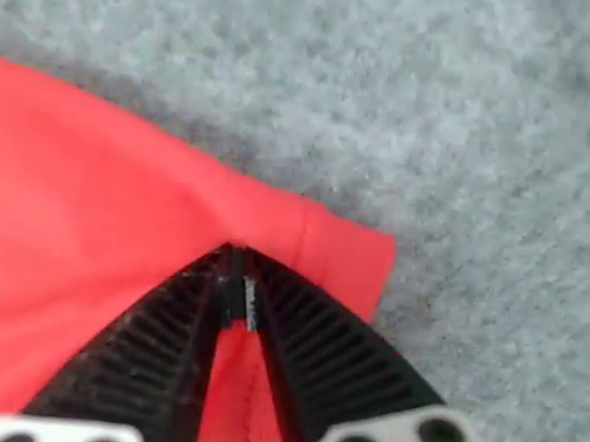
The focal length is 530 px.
What's the camera depth reading for the spot at pixel [262, 268]?
a: 40 mm
b: 57 mm
c: 83 mm
d: 119 mm
d: 119 mm
From the camera, how far is the spot at pixel [379, 55]?
a: 111 mm
b: 54 mm
a: 111 mm
From where this photo was taken, how far away is the spot at pixel [379, 101]?
a: 35 mm
b: 63 mm
c: 114 mm
c: 114 mm
Distance of the spot at pixel [352, 96] from the lens?
a: 281 mm
b: 179 mm
c: 113 mm
d: 72 mm
c: 113 mm
